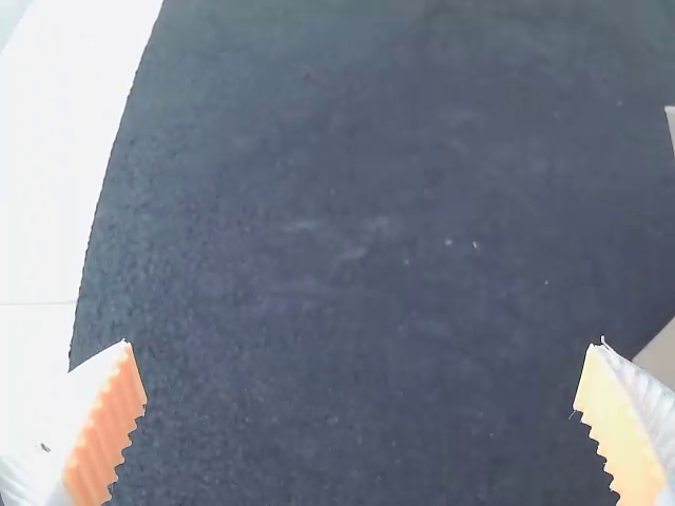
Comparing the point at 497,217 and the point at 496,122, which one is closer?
the point at 497,217

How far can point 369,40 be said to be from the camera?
1.807 feet

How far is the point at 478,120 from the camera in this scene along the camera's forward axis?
0.495 m

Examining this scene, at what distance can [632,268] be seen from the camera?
1.378 feet

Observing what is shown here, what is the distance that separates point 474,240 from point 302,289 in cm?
13.3

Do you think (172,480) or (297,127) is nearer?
(172,480)

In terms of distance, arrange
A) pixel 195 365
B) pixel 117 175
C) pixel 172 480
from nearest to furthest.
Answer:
pixel 172 480 < pixel 195 365 < pixel 117 175

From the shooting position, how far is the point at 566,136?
1.601 feet

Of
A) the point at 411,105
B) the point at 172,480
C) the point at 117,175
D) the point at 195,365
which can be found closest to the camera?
the point at 172,480

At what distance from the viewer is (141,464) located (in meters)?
0.341

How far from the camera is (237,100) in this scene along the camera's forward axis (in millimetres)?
506

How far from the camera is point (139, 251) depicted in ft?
1.394

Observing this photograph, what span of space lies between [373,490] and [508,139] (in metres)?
0.312

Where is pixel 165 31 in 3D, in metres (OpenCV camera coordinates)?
(-0.224, -0.262, 0.572)

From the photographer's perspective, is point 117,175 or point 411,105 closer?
point 117,175

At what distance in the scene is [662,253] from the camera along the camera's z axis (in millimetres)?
428

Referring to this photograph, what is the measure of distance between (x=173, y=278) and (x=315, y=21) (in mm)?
323

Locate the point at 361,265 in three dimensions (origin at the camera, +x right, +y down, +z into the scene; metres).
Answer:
(-0.002, 0.001, 0.420)

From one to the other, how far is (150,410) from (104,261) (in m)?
0.131

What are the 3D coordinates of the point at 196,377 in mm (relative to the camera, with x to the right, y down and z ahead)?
(-113, 77, 375)

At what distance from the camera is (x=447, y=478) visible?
34.4cm

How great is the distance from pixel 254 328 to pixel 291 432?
79 mm

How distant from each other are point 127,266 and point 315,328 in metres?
0.158
